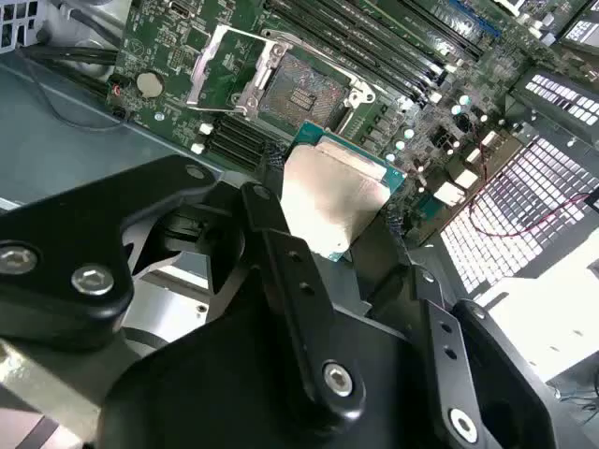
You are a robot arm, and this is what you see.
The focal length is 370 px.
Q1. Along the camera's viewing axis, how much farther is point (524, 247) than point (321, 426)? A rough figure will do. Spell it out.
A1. nineteen centimetres

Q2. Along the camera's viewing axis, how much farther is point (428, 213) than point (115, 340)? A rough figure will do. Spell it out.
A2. twenty-nine centimetres

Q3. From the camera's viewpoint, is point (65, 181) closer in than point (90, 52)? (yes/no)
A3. yes

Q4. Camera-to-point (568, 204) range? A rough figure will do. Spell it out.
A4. twenty-three centimetres

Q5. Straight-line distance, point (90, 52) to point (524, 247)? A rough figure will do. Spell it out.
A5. thirty-six centimetres

